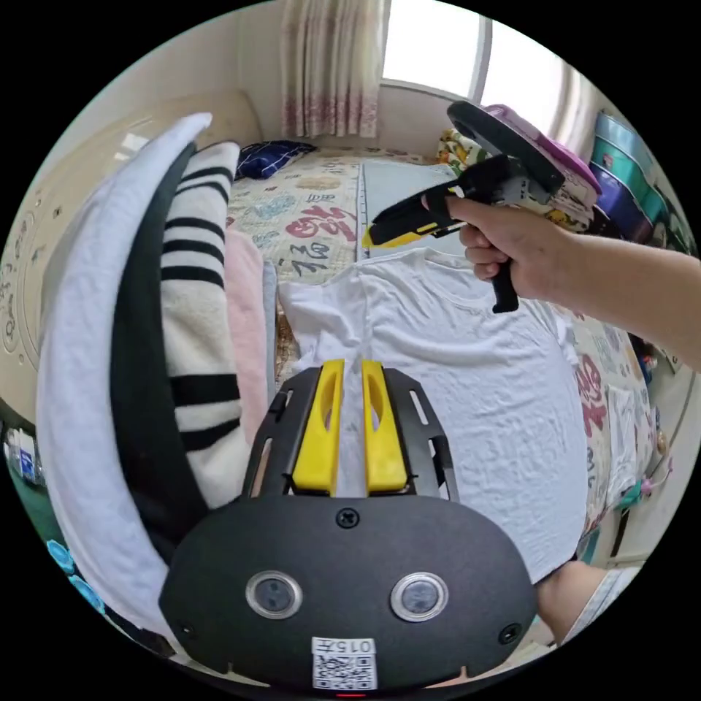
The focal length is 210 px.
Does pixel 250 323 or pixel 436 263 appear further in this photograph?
pixel 436 263

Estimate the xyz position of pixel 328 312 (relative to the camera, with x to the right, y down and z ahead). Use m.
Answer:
(-0.043, -0.080, 0.361)

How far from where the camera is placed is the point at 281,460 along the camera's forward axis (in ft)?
0.214

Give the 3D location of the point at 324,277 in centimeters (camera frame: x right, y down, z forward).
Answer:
(-5.6, -16.4, 39.8)

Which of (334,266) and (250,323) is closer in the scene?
(250,323)

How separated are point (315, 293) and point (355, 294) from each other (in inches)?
3.03

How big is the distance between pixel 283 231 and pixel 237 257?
0.290 meters

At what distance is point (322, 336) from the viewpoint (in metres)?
0.339

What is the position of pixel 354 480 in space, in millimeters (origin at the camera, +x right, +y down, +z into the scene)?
(3, 160, 237)

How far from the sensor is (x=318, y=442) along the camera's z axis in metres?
0.073

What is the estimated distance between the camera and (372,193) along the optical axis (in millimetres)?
551

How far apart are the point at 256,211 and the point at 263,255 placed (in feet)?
0.828

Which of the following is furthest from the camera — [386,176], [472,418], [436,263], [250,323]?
[386,176]

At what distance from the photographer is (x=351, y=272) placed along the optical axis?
0.393 m

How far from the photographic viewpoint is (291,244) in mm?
426

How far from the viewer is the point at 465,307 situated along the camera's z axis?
346 millimetres

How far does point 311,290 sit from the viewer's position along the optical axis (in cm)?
38.3

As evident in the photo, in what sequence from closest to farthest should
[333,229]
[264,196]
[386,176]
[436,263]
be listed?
[436,263] → [333,229] → [264,196] → [386,176]

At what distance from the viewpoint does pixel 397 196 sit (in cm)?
55.0

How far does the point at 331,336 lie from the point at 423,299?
0.583ft

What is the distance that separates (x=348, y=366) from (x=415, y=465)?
25.3 cm

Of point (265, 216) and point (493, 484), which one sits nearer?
point (493, 484)

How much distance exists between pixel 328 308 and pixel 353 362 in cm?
11.7
